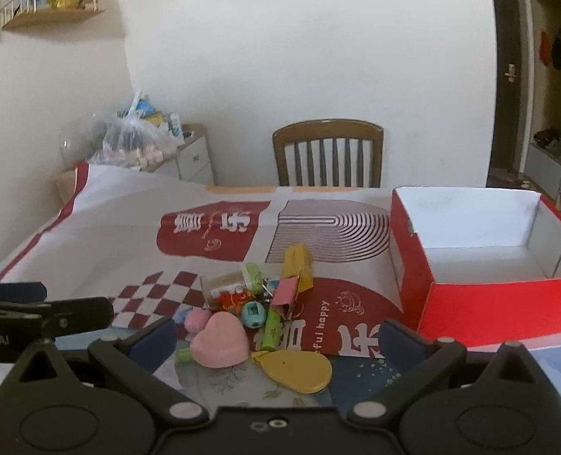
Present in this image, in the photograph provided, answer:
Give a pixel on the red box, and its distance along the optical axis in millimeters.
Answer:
[507,310], 257 millimeters

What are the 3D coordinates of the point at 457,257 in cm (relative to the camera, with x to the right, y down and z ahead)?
(28.3, 4.4, 44.1)

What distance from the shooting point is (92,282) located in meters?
0.490

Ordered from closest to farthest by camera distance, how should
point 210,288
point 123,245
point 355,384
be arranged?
point 355,384 < point 210,288 < point 123,245

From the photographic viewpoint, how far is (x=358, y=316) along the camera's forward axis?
0.371 metres

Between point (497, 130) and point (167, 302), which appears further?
point (497, 130)

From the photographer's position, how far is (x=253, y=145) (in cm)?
136.1

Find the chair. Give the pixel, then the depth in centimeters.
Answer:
(327, 151), 130.5 centimeters

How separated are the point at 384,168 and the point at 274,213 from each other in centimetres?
87.5

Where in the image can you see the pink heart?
(220, 341)

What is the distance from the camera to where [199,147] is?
1296 mm

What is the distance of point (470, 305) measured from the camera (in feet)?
0.853

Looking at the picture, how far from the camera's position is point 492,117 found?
1067 mm

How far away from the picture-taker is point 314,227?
0.557m

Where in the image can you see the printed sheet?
(126, 231)

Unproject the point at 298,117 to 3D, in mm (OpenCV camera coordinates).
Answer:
(77, -467, 1263)

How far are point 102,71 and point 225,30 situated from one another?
1.826 ft

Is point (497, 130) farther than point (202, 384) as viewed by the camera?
Yes

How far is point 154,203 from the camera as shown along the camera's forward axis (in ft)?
2.434

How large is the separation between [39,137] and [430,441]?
1.180 m

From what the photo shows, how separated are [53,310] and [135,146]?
0.971 metres
